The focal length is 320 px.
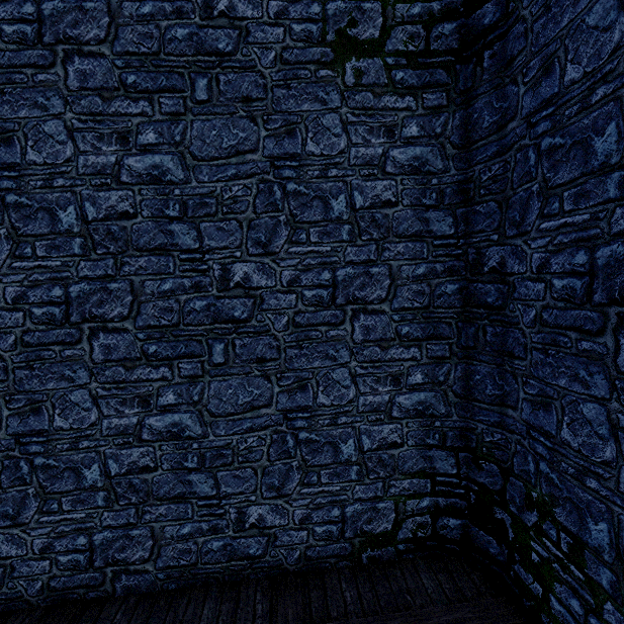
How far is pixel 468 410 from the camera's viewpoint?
15.3ft

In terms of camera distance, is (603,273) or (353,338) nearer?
(603,273)

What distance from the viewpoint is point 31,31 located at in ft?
13.0

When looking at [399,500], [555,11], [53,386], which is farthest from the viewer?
[399,500]

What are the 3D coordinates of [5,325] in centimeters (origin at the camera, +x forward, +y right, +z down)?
(419, -393, 17)

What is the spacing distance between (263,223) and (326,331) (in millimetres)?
1722

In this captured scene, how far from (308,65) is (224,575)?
7.22 meters

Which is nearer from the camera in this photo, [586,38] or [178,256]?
[586,38]

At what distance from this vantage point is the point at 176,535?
4.62 m

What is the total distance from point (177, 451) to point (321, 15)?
20.3 feet

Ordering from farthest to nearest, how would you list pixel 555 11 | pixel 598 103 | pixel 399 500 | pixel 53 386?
pixel 399 500, pixel 53 386, pixel 555 11, pixel 598 103

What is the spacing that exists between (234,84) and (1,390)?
501 cm

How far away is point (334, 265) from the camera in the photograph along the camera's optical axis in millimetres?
4514

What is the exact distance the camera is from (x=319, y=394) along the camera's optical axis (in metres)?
4.65

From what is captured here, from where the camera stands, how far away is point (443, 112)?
443 cm

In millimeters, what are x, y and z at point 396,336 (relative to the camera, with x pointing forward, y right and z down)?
(4682, 1232, 351)

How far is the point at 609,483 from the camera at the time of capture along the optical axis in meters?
2.88

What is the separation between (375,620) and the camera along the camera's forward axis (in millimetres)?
4056

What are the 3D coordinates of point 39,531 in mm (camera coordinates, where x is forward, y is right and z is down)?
(4439, -3676, 2966)

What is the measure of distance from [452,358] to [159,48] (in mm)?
5693

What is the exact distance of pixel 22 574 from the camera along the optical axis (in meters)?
4.47

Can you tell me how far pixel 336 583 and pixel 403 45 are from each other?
754 cm

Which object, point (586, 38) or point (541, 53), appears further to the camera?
point (541, 53)
